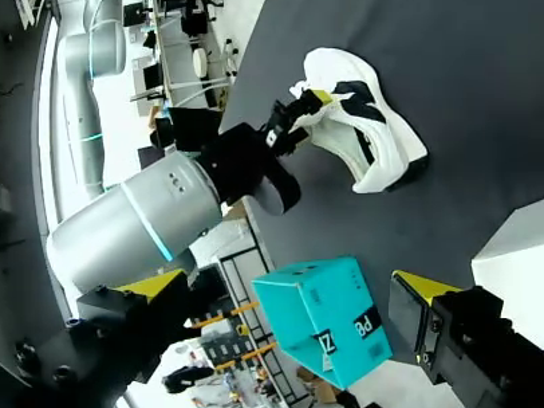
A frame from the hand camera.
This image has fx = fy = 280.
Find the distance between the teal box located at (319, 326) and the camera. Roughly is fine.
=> 55 centimeters
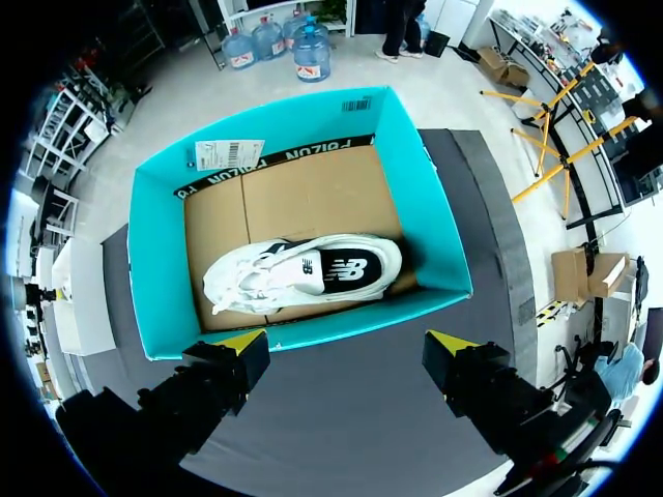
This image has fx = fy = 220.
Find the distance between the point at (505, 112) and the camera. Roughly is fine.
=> 136 centimeters
